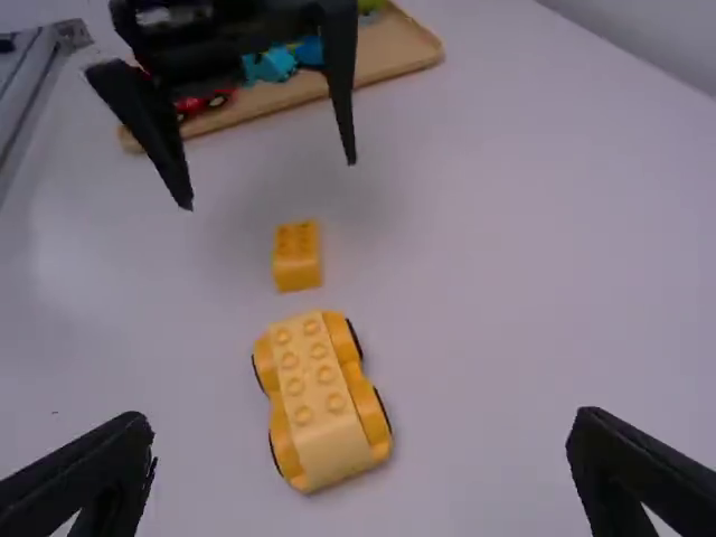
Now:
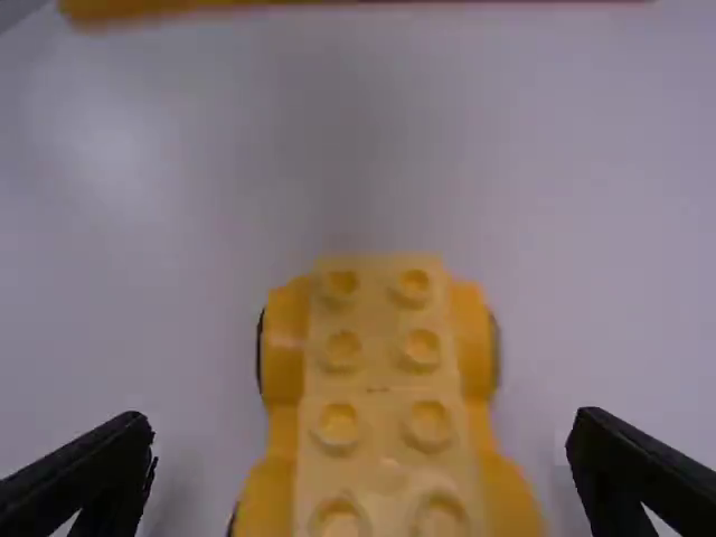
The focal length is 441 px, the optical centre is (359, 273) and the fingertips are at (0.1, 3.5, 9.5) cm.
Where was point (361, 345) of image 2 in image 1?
[295, 355]
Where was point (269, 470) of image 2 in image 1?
[276, 416]
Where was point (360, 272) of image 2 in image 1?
[288, 326]
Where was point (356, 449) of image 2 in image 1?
[303, 391]
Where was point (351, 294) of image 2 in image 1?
[287, 337]
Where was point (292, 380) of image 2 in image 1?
[274, 379]
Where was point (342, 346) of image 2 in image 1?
[288, 358]
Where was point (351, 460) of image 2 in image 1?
[302, 395]
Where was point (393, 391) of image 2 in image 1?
[311, 367]
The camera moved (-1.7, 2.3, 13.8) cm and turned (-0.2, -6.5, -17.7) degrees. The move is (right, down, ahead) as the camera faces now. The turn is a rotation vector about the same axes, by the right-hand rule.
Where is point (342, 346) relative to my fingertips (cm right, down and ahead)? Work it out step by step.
In image 1: (288, 358)
Lens distortion: small, but the shift is too small to rely on once the turn is undone
Depth ≈ 9.6 cm
Right of the camera = (x - centre x) × depth / focal length = (342 - 359) × 9.6 / 441 = -0.4 cm
Down from the camera = (y - centre y) × depth / focal length = (346 - 273) × 9.6 / 441 = 1.6 cm
Offset = (right, down, depth) - fingertips = (-0.4, 1.6, 9.6) - (0.1, 3.5, 9.5) = (-0.5, -1.9, 0.1) cm
Between the fingers? maybe
